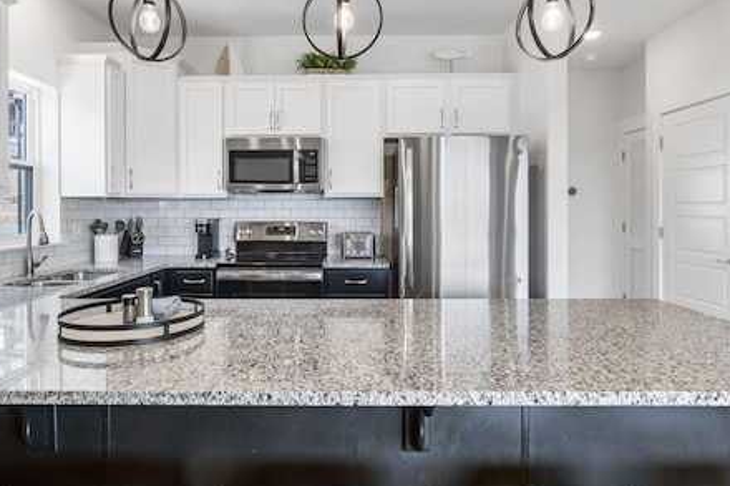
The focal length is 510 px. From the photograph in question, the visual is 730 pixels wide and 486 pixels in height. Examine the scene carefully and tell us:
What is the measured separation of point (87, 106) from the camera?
318 centimetres

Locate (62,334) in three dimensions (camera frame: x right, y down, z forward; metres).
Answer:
(-0.82, 0.25, 1.37)

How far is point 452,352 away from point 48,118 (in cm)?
313

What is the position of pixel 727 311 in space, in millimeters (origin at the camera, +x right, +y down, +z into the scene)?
(2390, 440, 3503)

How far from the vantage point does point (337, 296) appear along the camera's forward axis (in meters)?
3.42

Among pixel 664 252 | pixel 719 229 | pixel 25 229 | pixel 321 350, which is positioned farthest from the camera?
pixel 664 252

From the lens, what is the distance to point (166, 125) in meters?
3.60

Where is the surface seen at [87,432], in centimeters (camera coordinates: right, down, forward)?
(-72, 49, 133)

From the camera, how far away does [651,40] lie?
4.23 metres

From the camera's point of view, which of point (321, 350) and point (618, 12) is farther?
point (618, 12)

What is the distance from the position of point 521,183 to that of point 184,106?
2.44 metres

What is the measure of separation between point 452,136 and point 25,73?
8.54ft

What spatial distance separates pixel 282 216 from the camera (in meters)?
4.00

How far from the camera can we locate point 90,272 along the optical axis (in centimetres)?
308

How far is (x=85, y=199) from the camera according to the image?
3548 millimetres

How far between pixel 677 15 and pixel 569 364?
3712 millimetres

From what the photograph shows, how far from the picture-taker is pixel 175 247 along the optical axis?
13.1 feet

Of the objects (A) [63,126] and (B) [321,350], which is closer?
(B) [321,350]

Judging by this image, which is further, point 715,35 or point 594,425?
point 715,35

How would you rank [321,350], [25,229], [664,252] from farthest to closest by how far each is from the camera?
[664,252] → [25,229] → [321,350]

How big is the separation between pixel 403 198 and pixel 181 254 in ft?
6.07

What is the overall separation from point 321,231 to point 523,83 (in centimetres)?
184

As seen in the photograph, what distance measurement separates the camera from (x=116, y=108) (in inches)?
131
